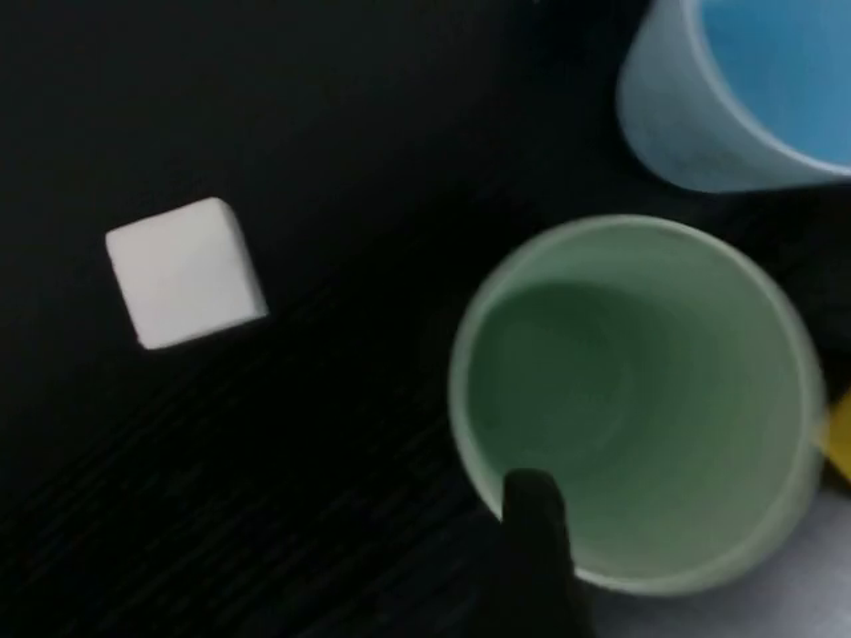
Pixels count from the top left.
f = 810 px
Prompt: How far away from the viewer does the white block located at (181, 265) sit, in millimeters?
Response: 238 millimeters

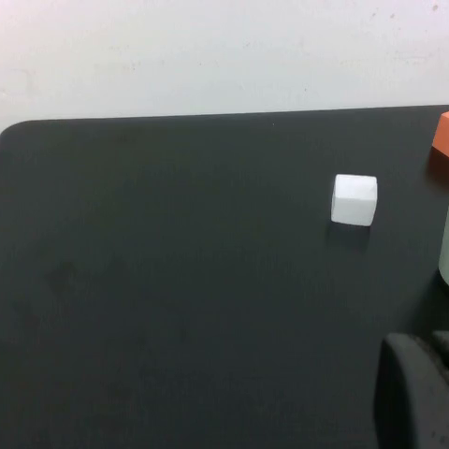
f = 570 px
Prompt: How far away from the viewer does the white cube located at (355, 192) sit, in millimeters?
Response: 463 millimeters

